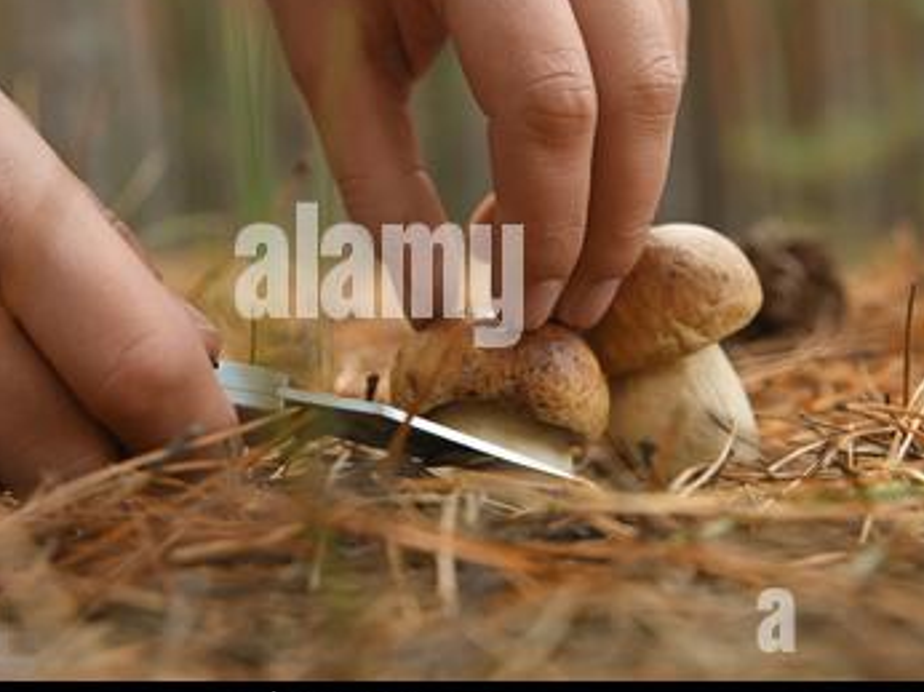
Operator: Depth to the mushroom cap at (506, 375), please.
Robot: 0.400 metres.
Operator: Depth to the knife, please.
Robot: 0.381 metres.
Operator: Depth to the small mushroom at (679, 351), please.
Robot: 0.419 metres.
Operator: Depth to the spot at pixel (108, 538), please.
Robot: 0.346 metres.
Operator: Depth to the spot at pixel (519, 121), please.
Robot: 0.374 metres.
